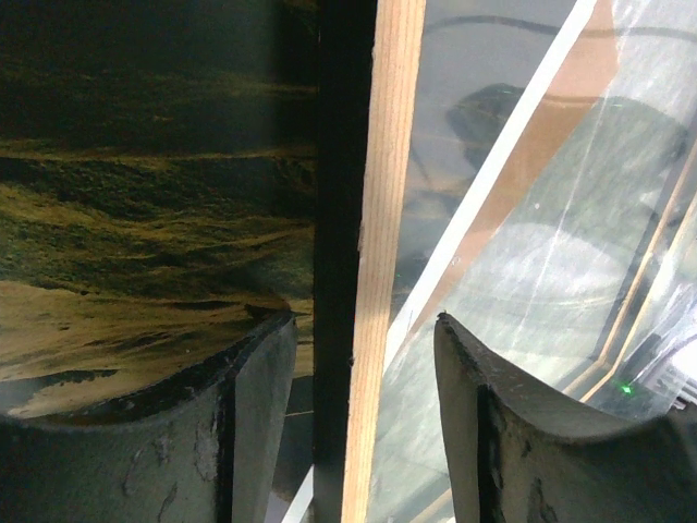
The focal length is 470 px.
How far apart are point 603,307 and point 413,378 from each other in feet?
0.780

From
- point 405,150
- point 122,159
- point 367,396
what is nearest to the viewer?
point 122,159

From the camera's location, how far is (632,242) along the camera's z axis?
1.151ft

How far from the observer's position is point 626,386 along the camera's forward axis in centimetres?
55.4

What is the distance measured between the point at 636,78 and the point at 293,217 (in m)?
0.207

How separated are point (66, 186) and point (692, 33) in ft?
1.017

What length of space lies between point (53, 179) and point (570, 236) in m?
0.259

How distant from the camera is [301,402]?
17.7 centimetres

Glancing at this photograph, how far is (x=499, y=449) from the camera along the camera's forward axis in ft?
0.220

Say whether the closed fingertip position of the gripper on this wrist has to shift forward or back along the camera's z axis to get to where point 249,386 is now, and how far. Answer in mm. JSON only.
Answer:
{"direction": "back", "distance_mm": 47}

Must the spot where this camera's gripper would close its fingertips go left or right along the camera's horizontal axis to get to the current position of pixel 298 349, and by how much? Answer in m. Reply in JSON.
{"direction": "left", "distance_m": 0.021}

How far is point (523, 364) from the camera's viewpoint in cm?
32.2

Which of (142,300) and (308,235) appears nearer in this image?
(142,300)

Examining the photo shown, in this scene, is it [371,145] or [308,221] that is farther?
[308,221]

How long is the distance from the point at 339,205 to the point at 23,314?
0.251 feet

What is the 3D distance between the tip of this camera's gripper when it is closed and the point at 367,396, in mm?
32

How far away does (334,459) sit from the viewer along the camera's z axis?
18.1cm

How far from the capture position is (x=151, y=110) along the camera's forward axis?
0.329 ft

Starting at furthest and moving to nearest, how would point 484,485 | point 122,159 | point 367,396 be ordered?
point 367,396 → point 122,159 → point 484,485

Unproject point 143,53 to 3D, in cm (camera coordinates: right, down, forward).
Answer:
(-4.0, -4.1, 9.4)

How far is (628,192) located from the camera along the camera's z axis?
0.299 meters

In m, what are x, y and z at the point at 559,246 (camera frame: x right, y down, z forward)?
(0.124, -0.009, 0.268)

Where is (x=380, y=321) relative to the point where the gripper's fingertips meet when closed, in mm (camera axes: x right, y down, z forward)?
(6, 1, 1)

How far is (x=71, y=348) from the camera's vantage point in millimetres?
114

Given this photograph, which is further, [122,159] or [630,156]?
[630,156]

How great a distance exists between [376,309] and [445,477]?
0.238 metres

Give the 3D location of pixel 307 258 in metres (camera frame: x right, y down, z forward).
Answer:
(-0.012, -0.001, 0.146)
